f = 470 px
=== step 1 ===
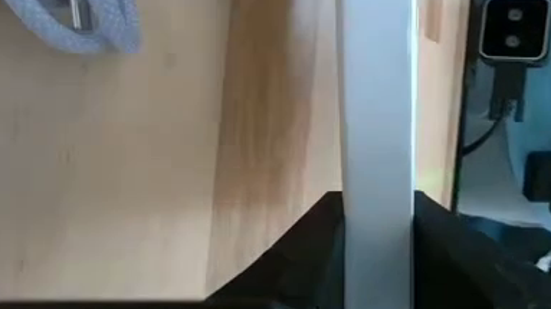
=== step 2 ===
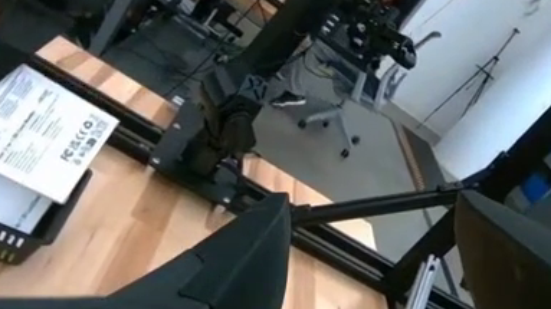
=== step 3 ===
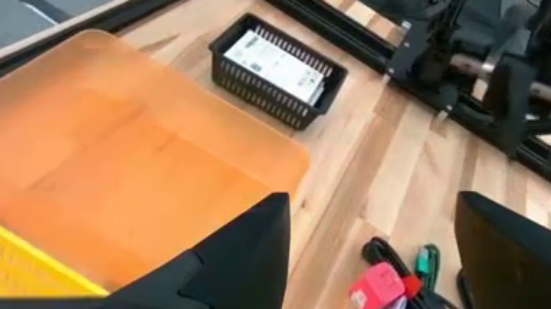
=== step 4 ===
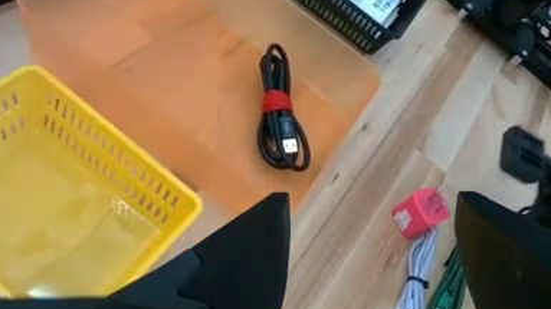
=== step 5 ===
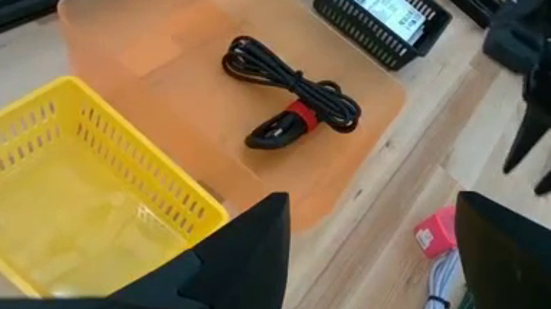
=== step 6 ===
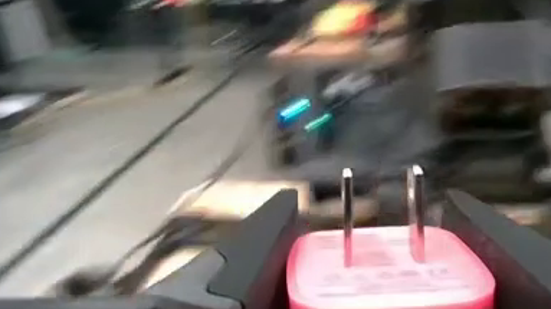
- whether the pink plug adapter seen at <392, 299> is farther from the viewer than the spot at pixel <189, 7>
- No
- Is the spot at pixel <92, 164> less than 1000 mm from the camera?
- No
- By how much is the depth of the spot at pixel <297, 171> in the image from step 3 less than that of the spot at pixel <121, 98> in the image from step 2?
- 274 mm
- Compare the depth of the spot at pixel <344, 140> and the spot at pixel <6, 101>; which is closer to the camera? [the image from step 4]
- The spot at pixel <6, 101>
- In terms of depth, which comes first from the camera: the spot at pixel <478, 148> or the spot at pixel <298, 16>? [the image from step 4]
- The spot at pixel <298, 16>
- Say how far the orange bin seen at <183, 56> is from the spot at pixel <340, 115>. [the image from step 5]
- About 160 mm
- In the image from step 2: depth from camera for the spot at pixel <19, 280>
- About 439 mm
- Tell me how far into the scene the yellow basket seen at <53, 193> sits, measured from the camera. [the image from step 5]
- About 350 mm
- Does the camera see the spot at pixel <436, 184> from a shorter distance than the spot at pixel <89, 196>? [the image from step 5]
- No
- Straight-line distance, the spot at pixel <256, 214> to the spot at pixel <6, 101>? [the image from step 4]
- About 294 mm
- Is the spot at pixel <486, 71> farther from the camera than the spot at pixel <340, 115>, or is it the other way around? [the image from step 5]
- The spot at pixel <486, 71>
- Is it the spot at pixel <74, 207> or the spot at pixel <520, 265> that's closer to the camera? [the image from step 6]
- The spot at pixel <520, 265>
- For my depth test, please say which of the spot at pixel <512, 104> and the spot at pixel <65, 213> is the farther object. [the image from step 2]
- The spot at pixel <512, 104>
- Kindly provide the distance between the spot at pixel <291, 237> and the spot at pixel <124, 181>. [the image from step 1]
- About 52 mm
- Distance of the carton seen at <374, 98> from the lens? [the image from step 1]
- About 84 mm
